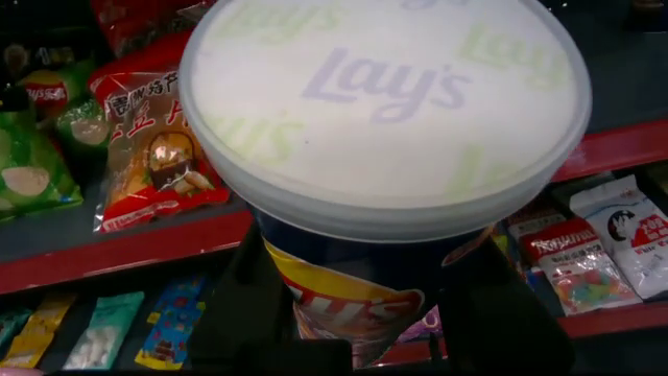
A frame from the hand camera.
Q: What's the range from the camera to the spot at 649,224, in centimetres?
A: 62.4 centimetres
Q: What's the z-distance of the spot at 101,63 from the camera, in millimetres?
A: 528 millimetres
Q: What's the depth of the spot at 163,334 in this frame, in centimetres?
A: 75.3 centimetres
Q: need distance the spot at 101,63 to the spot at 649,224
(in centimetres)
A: 98.5 centimetres
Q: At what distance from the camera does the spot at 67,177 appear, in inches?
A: 19.8 inches
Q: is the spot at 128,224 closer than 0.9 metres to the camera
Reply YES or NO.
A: YES
